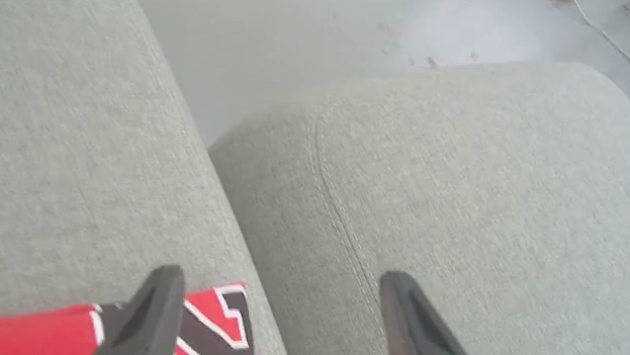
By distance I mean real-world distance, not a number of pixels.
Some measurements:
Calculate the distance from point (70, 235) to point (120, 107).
2.8 inches.
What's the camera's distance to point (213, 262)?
9.0 inches.
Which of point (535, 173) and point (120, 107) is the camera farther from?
Point (535, 173).
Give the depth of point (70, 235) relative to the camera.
7.5 inches.
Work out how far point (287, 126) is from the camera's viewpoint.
13.3 inches.
